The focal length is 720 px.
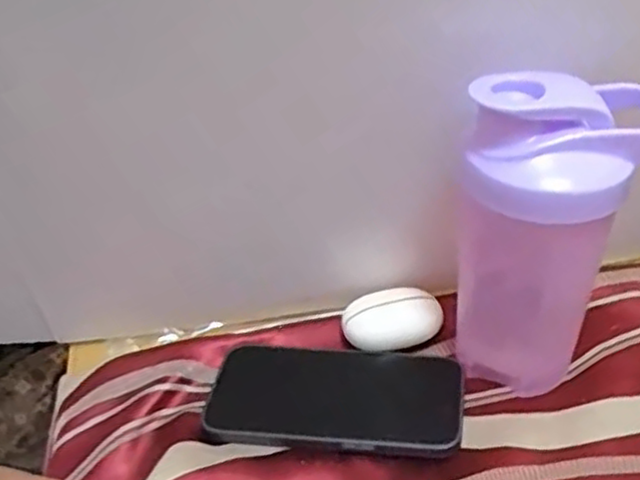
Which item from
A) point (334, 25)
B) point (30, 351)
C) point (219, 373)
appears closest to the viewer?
point (334, 25)

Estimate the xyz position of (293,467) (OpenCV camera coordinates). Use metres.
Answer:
(-0.014, 0.124, 0.383)

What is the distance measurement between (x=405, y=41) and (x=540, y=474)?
23.3cm

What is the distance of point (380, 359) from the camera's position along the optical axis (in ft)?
1.45

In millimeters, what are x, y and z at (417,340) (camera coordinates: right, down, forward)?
(62, 64, 447)

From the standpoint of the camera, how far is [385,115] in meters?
0.38

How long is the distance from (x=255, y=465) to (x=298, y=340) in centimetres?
9.9

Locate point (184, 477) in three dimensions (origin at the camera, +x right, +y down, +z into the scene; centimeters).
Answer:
(-7.0, 12.4, 37.2)

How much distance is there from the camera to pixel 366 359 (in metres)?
0.44

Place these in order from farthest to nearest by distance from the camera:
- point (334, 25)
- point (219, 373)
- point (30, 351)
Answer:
point (30, 351) → point (219, 373) → point (334, 25)

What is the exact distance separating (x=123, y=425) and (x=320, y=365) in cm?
11.9

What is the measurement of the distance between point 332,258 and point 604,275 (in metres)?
0.19

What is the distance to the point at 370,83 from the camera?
1.168ft

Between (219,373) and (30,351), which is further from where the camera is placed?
(30,351)

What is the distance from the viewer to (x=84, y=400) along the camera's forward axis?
423mm

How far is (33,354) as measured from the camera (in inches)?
27.68

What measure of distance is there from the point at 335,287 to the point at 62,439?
0.19 meters

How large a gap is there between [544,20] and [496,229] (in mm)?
119

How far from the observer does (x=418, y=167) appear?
0.41m

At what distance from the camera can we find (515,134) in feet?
1.14

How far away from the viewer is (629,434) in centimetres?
38.5

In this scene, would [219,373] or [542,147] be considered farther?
[219,373]
